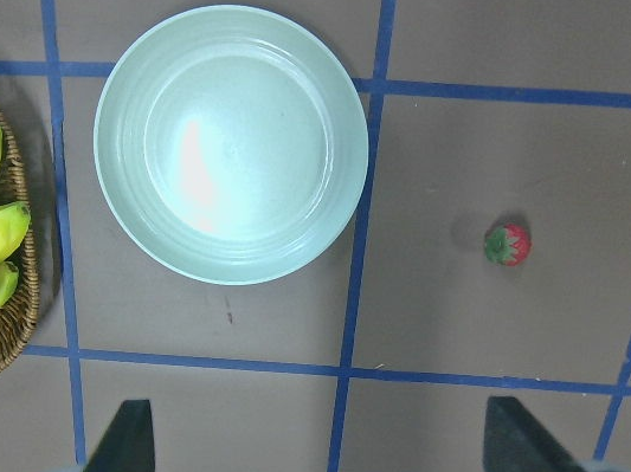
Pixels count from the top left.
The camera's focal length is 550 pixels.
For the plate at (230, 140), what's the left/right correction for the gripper (mm)? Answer: Probably 53 millimetres to the left.
How much space is there between your fingertips and the strawberry at (507, 244) (mm)? Answer: Around 300 millimetres to the strawberry at (507, 244).
How far does the hand need to go straight ahead to be even with the plate at (230, 140) (mm)? Answer: Close to 273 millimetres.
